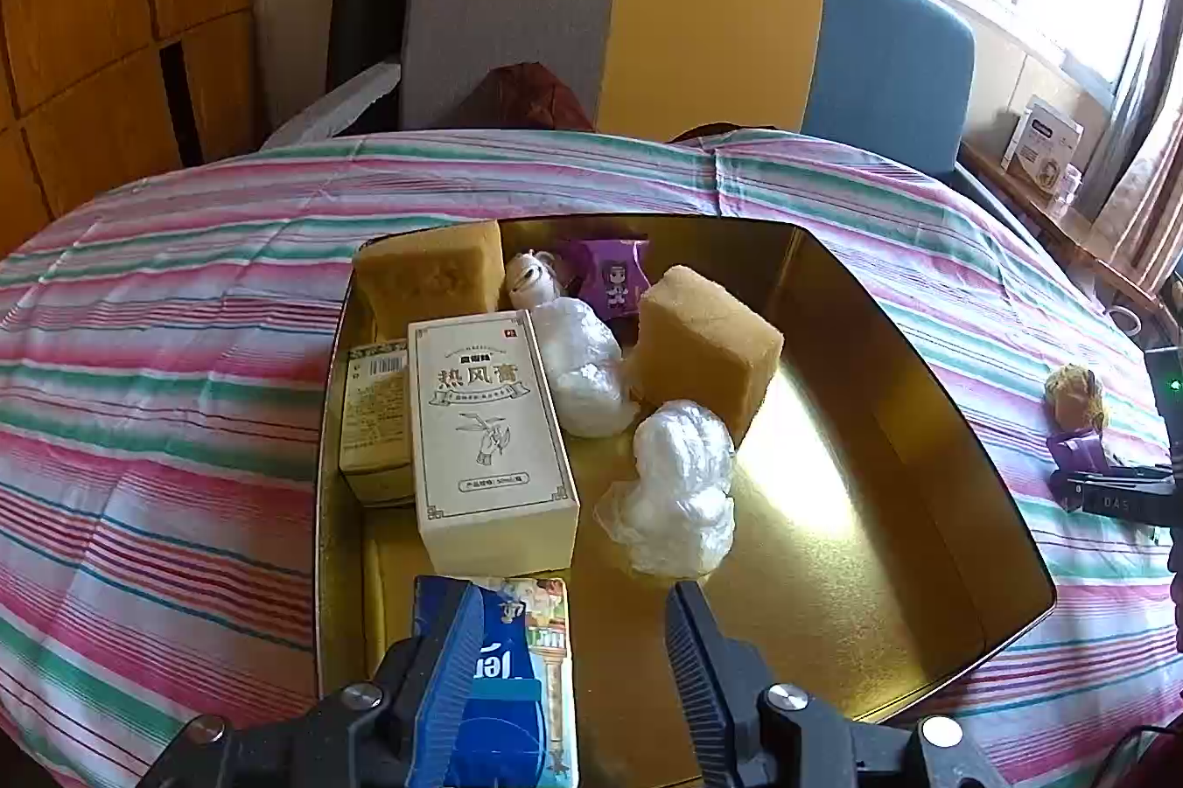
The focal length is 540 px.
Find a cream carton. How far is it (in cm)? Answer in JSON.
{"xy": [494, 489], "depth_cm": 17.0}
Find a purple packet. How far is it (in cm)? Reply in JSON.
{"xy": [611, 280], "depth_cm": 27.1}
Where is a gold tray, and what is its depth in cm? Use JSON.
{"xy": [883, 564], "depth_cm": 21.8}
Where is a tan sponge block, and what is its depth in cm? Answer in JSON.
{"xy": [708, 351], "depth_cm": 21.2}
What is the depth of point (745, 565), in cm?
21.6
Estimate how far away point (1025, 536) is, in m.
0.169
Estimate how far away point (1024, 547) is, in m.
0.170
